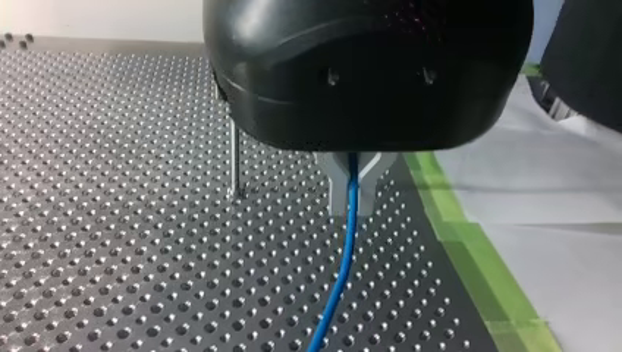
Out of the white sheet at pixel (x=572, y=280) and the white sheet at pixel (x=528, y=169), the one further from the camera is the white sheet at pixel (x=528, y=169).
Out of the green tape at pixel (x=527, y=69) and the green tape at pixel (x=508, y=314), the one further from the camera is the green tape at pixel (x=527, y=69).
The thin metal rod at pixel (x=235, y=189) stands 7.2 cm high.
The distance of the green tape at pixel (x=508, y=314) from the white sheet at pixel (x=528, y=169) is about 26.3 cm.
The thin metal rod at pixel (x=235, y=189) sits 44.7 cm from the camera.
